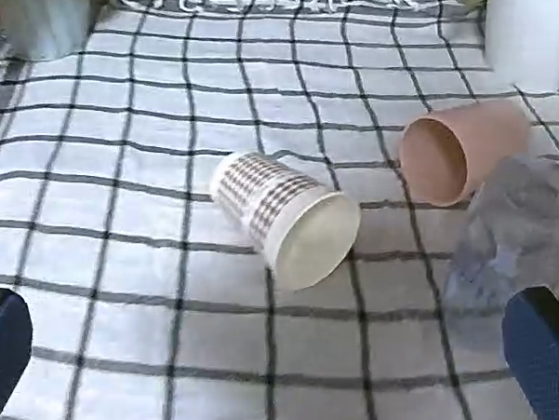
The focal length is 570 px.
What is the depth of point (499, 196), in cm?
29.0
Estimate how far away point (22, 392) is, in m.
0.31
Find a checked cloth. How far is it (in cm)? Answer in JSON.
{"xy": [181, 337], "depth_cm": 34.8}
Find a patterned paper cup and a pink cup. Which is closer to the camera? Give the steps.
Patterned paper cup: pixel (286, 216), depth ≈ 35.5 cm
Pink cup: pixel (460, 155), depth ≈ 45.2 cm
Depths: 35.5 < 45.2
Closer: patterned paper cup
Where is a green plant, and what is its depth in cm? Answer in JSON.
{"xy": [549, 25], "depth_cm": 54.1}
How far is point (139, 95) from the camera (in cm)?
56.4
